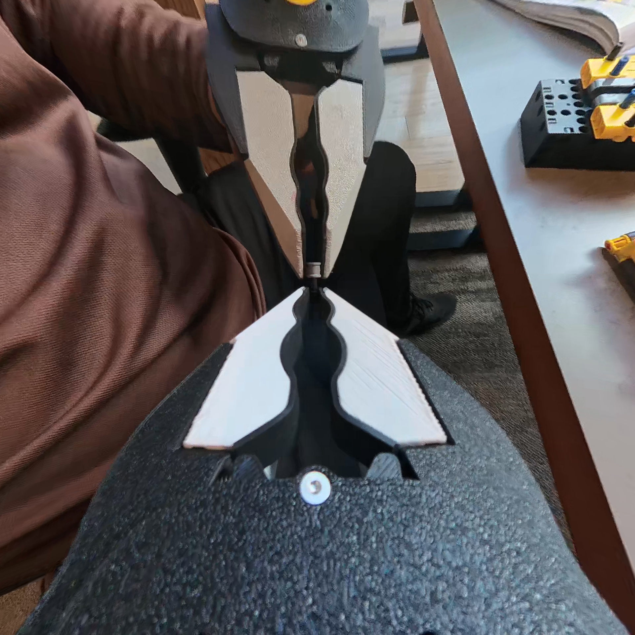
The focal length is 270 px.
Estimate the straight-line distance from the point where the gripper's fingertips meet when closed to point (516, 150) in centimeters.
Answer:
19.0

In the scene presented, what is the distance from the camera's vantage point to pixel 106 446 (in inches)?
6.04

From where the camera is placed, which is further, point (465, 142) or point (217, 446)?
point (465, 142)

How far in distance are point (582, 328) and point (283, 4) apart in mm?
226

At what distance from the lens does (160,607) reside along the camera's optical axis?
0.04 m

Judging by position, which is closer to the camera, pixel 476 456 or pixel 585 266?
pixel 476 456

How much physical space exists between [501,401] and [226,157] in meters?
1.00

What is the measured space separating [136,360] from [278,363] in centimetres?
11.5

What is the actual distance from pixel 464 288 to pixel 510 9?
0.72 meters

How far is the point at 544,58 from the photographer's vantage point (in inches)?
9.15

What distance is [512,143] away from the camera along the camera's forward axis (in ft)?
0.66

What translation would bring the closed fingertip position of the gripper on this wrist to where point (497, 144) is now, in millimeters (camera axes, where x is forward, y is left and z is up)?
(50, -138, 118)

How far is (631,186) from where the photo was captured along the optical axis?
175 millimetres

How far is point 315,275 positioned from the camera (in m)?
0.14

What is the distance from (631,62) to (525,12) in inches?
6.04

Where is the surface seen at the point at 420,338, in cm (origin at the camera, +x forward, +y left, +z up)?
(83.9, -32.4, -6.5)

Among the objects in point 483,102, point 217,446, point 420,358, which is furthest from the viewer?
point 483,102

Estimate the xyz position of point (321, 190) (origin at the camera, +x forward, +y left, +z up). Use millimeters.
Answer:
(141, -2, 67)

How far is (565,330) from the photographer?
146 millimetres

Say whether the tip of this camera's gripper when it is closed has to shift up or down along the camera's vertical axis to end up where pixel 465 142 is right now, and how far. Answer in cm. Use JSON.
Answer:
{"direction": "up", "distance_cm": 13.6}

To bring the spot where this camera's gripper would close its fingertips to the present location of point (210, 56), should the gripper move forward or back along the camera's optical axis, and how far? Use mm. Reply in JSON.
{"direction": "back", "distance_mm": 26}

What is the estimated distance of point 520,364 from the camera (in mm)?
168

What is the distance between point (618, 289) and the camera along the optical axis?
0.495ft

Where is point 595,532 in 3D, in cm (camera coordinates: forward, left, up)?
(12.2, -12.7, -9.8)

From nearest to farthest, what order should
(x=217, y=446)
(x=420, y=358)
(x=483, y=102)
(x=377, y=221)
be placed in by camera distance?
1. (x=217, y=446)
2. (x=420, y=358)
3. (x=483, y=102)
4. (x=377, y=221)

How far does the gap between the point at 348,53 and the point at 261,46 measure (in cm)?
4.4
